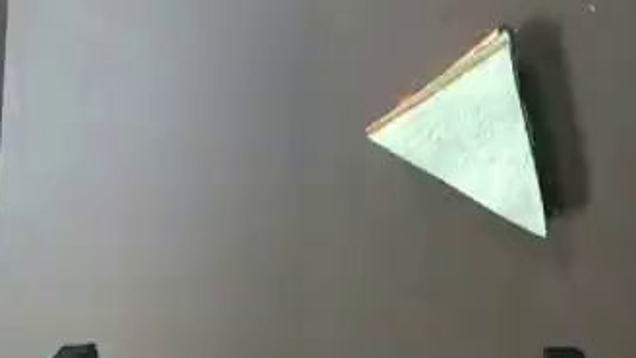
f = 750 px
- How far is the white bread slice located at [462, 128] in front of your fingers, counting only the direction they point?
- 0.364 m.
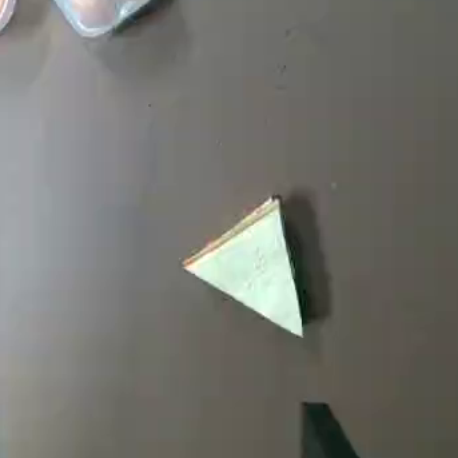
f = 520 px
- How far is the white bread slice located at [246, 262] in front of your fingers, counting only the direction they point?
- 0.382 m.
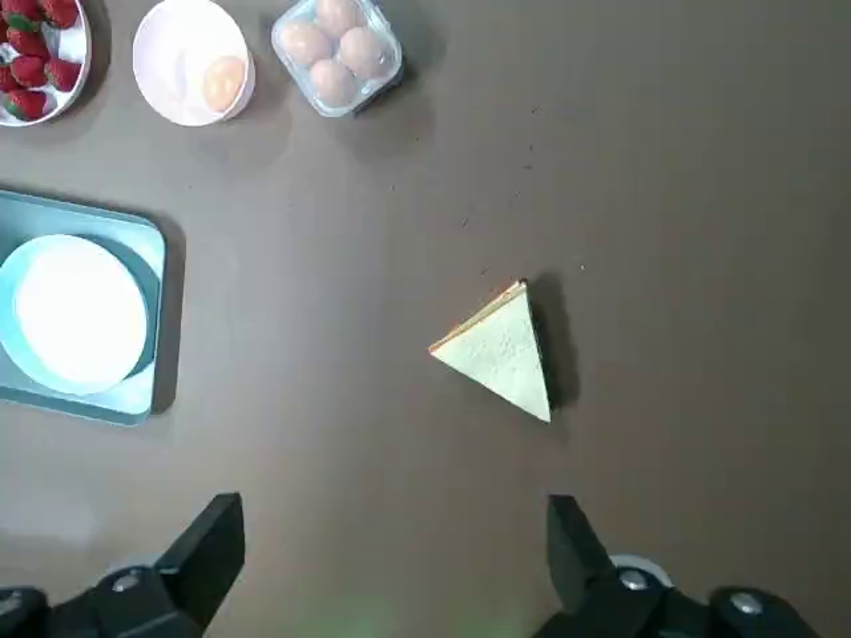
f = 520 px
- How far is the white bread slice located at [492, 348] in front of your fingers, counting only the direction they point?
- 0.371 m.
